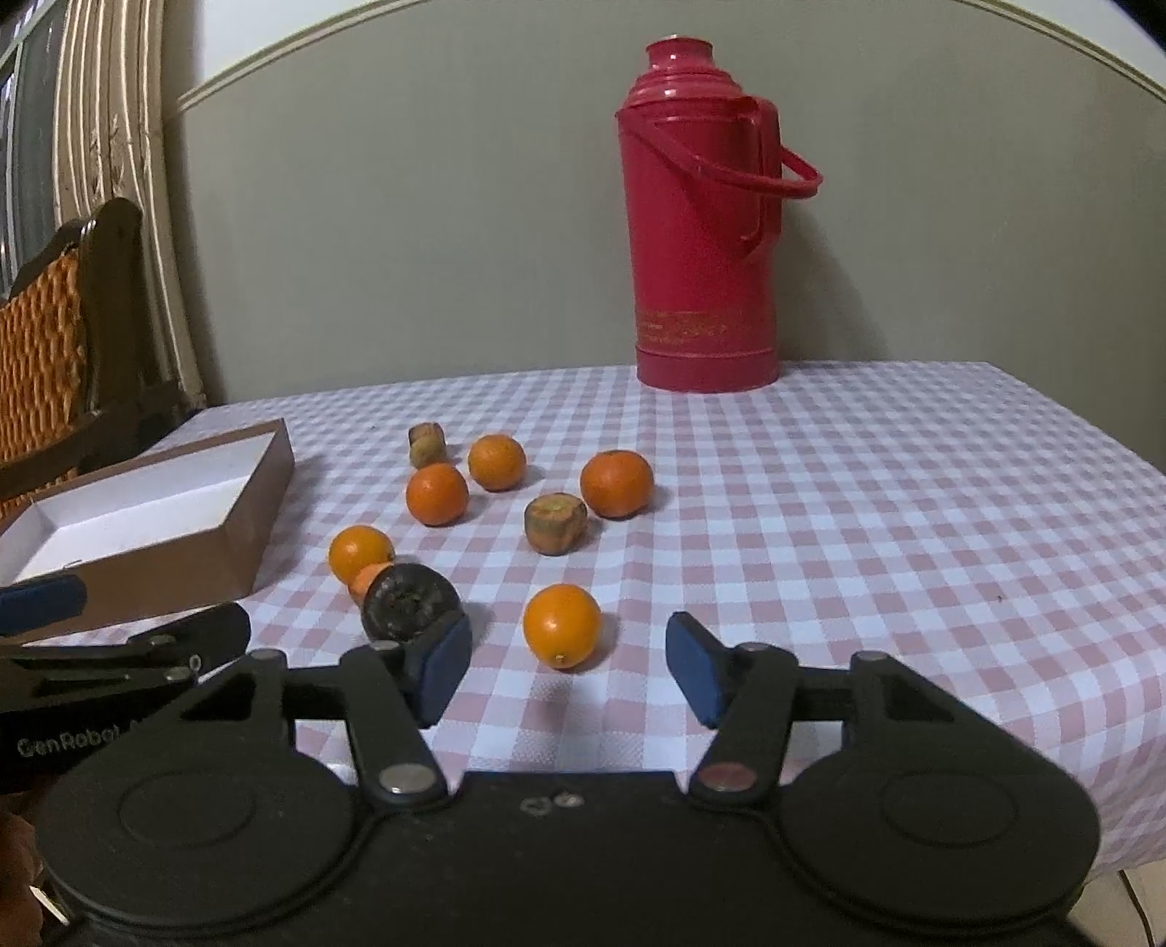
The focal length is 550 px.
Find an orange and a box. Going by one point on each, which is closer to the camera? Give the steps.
Orange: at (560, 619), depth ~ 19.8 cm
Box: at (164, 517), depth ~ 36.5 cm
Compare the depths: 19.8 < 36.5
Closer: orange
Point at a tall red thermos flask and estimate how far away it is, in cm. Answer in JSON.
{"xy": [690, 212], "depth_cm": 42.7}
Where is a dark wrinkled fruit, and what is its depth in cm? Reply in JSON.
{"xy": [407, 596], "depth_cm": 20.9}
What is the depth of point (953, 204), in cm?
47.6
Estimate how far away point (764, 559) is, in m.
0.255
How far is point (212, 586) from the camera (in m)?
0.254
